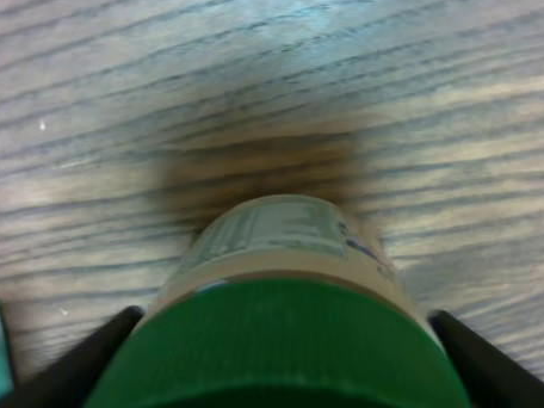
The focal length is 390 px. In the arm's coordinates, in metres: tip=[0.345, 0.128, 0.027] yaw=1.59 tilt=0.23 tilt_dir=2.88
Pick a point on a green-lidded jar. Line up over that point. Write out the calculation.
Green-lidded jar: pixel (283, 325)
Where the gripper would land: (290, 275)
Error right in the picture ≈ -0.004 m
Error up in the picture ≈ 0.020 m (measured parallel to the ground, though from here the point appears below the landing spot)
Picture right, in the arm's axes = (cos(yaw), sin(yaw)) = (cos(1.59), sin(1.59)) = (-0.019, 1.000)
Picture up, in the arm's axes = (-sin(yaw), cos(yaw)) = (-1.000, -0.019)
Move = error right × picture right + error up × picture up = -0.004 × (-0.019, 1.000) + 0.020 × (-1.000, -0.019) = (-0.020, -0.004) m
Target = tip + move = (0.345, 0.128) + (-0.020, -0.004) = (0.325, 0.124) m
Length of the move = √((-0.020)² + (-0.004)²) = 0.02040 m
Already lined up (within 0.02 m)? 0.02040 ≥ 0.02, so no
